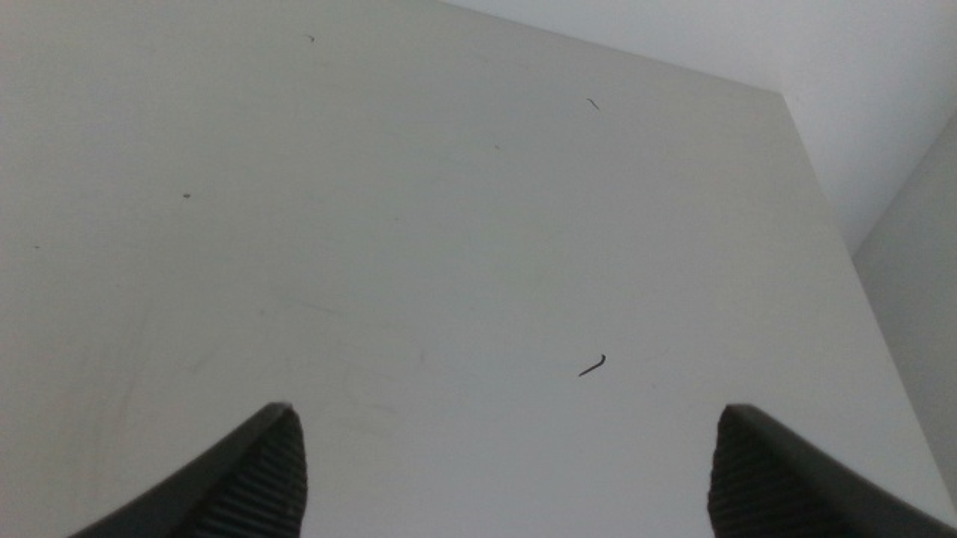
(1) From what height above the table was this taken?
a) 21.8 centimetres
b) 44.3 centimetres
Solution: a
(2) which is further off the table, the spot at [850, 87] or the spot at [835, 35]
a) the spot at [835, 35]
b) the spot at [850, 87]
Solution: a
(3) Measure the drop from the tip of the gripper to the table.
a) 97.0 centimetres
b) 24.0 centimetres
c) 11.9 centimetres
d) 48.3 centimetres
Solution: c
